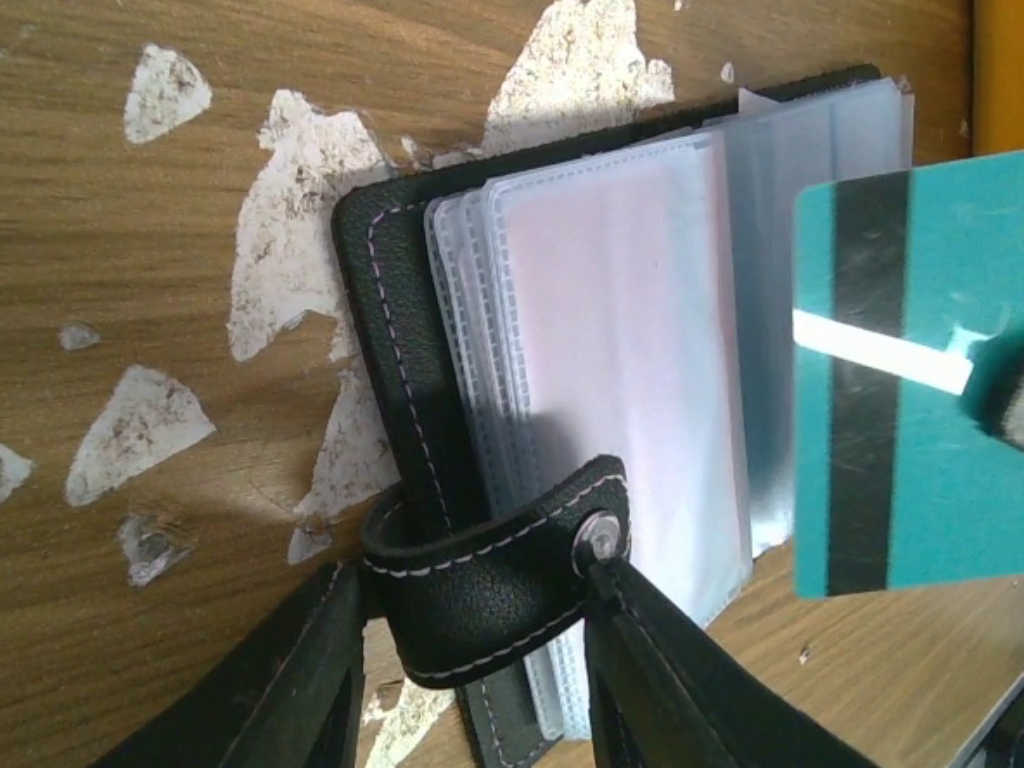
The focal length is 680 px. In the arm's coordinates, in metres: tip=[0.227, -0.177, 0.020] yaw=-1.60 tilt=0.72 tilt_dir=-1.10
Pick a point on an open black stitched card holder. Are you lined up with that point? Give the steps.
Open black stitched card holder: pixel (393, 336)
Going straight down, the gripper lands at: (473, 603)
Offset right in the image: about -0.007 m
Offset up in the image: about 0.038 m
Image right, in the arm's axes = (cos(yaw), sin(yaw)) = (cos(-1.60), sin(-1.60)) = (-0.029, -1.000)
Image up, in the arm's axes = (-sin(yaw), cos(yaw)) = (1.000, -0.029)
Move = offset right * image right + offset up * image up = -0.007 * (-0.029, -1.000) + 0.038 * (1.000, -0.029) = (0.038, 0.006) m
Target = tip + move = (0.227, -0.177) + (0.038, 0.006) = (0.265, -0.171) m
Length of the move = sqrt(0.038^2 + 0.006^2) = 0.038 m
Lined up (within 0.02 m)? 0.038 >= 0.02, so no
